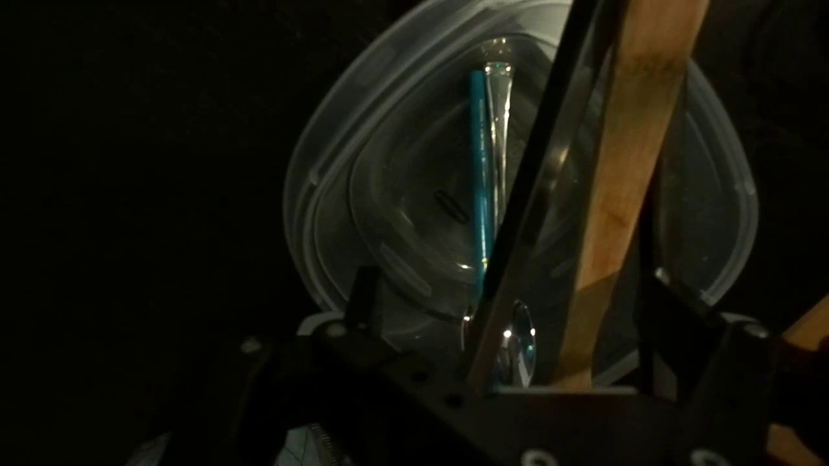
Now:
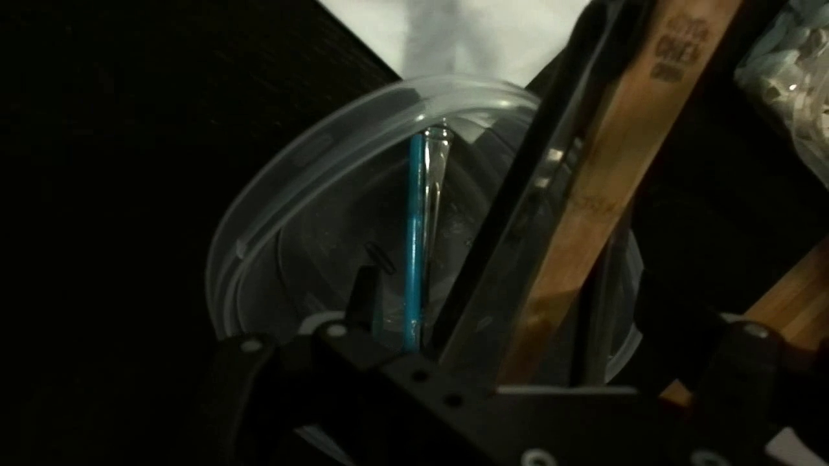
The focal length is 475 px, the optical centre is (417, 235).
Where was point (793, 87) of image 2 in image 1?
out of view
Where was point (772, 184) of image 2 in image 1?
out of view
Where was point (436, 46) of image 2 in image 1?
out of view
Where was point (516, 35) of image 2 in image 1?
out of view
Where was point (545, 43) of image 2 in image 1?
out of view
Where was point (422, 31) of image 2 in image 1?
out of view
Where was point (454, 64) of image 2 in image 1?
out of view
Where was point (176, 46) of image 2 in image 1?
out of view
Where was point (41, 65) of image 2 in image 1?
out of view
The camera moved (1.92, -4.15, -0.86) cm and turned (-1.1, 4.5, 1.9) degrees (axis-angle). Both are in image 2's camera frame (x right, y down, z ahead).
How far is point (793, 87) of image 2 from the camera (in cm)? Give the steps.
In image 1: out of view, so can't triangulate
Depth: about 22.5 cm
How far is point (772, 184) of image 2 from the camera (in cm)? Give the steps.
In image 1: out of view, so can't triangulate
Depth: about 28.8 cm
